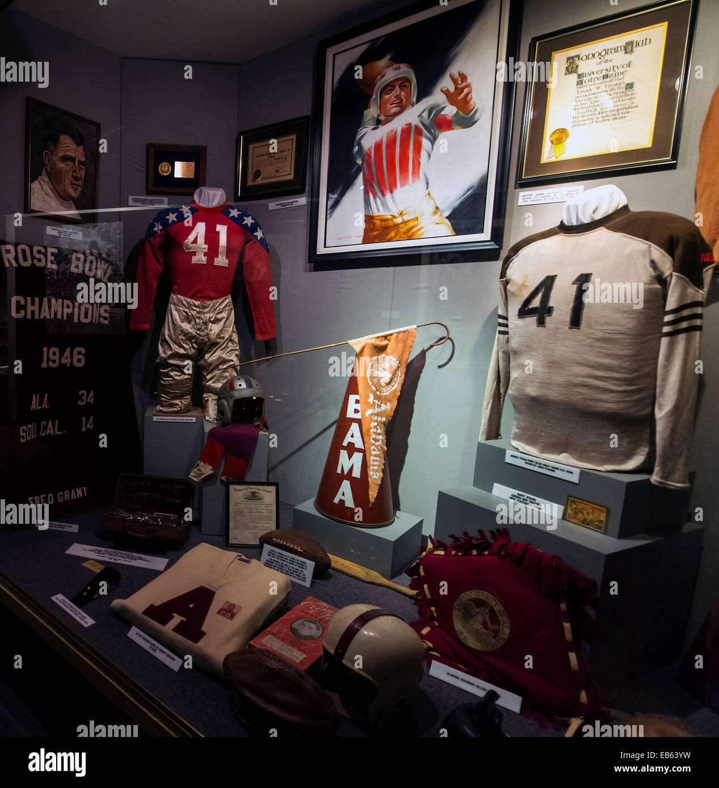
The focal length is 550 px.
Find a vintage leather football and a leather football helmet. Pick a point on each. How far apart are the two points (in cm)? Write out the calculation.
Vintage leather football: pixel (278, 691), depth ≈ 108.6 cm
Leather football helmet: pixel (370, 662), depth ≈ 109.2 cm
Offset across the image ≈ 18.9 cm
Depth offset = 109.2 − 108.6 = 0.6 cm
Straight-line distance = √(offset across the image² + depth offset²) = √(18.9² + 0.6²) = 18.9 cm
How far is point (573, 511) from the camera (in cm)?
131.9
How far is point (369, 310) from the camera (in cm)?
199.1
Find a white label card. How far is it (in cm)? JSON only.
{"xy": [117, 556], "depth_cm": 170.6}
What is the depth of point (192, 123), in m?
2.041
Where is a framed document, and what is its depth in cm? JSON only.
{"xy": [272, 160], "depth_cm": 213.1}
